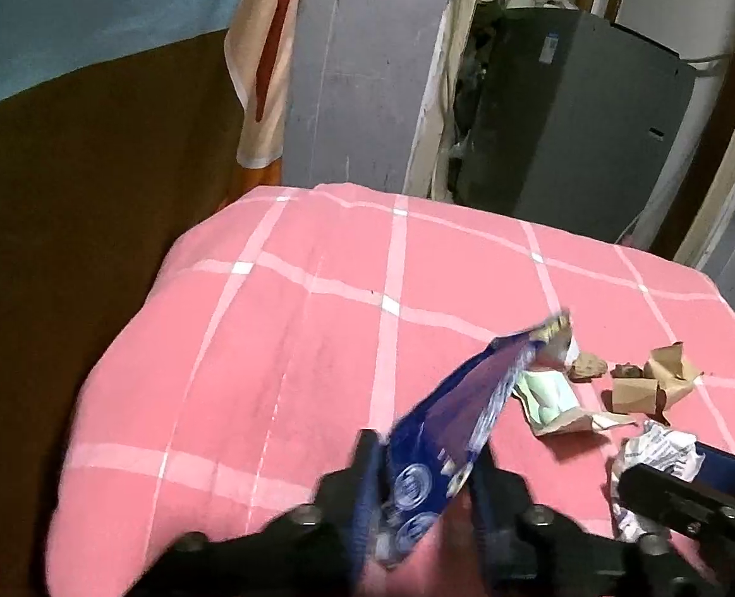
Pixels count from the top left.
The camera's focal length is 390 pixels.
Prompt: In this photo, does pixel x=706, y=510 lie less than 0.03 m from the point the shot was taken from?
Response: No

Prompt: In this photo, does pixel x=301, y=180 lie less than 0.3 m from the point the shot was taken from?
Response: No

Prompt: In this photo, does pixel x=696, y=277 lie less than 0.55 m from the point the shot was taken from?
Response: Yes

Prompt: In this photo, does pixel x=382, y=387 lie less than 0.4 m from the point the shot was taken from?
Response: Yes

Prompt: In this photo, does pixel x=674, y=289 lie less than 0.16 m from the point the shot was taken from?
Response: No

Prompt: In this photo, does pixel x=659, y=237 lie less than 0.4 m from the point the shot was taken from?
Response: No

